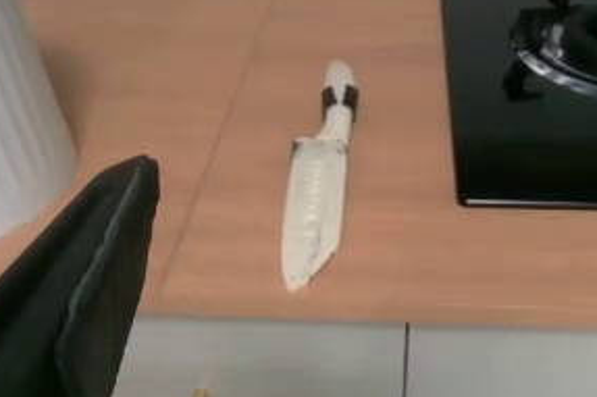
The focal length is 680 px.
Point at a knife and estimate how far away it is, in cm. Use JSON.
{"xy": [317, 183], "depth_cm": 49.1}
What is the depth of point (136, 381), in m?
0.53
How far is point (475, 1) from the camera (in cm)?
73.2
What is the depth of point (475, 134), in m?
0.55
